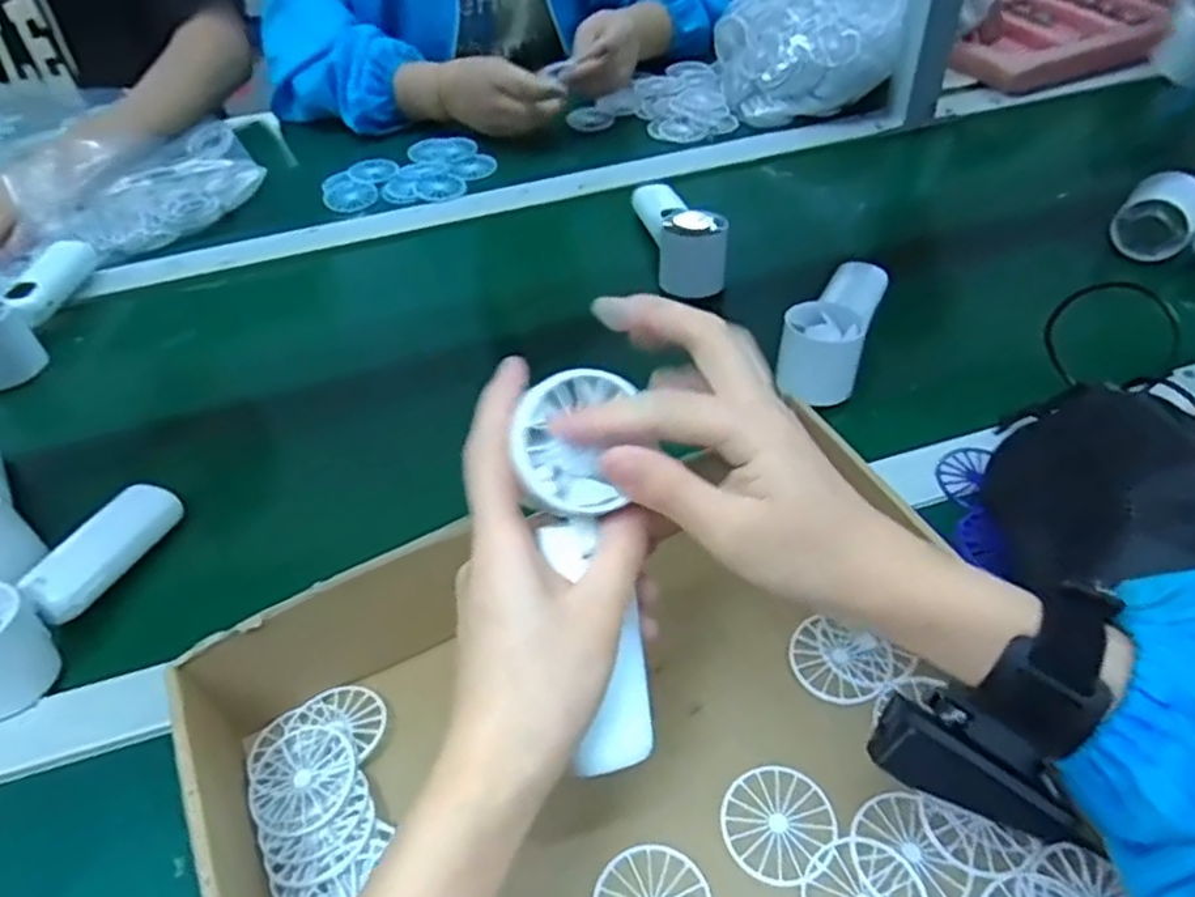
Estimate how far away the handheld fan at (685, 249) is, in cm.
68.2
